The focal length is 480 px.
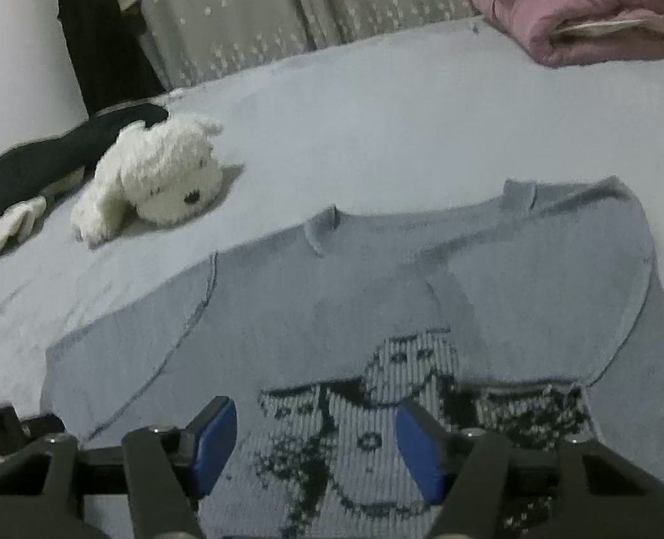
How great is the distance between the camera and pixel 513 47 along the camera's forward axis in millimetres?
799

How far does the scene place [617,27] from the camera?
0.587m

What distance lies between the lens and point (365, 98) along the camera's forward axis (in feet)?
2.417

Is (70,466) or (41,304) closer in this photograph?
(70,466)

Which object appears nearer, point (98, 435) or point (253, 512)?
point (253, 512)

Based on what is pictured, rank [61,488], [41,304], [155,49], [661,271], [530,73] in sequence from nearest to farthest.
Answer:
1. [61,488]
2. [661,271]
3. [41,304]
4. [530,73]
5. [155,49]

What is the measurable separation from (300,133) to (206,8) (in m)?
1.881

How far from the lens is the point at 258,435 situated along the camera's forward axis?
251mm

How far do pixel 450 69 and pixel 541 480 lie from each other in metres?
0.812

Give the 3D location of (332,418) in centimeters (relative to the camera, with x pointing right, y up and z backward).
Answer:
(0.1, -8.0, -24.5)

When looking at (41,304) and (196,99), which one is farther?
(196,99)

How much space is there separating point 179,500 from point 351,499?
0.157 metres

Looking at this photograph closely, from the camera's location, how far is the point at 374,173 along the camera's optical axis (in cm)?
49.4

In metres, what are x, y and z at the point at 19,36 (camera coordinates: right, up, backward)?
(-1.491, 1.155, -1.718)

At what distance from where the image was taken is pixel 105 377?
33.1cm

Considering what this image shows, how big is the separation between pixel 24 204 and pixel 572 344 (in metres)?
0.860

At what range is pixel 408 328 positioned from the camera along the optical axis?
11.42 inches

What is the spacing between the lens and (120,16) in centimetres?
203.8

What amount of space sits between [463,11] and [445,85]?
163.0 centimetres

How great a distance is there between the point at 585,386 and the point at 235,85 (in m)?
1.214

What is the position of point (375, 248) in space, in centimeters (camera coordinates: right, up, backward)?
(3.4, 1.7, -37.3)

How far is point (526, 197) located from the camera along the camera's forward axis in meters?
0.359

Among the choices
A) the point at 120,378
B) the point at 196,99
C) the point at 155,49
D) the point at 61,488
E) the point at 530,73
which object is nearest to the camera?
the point at 61,488
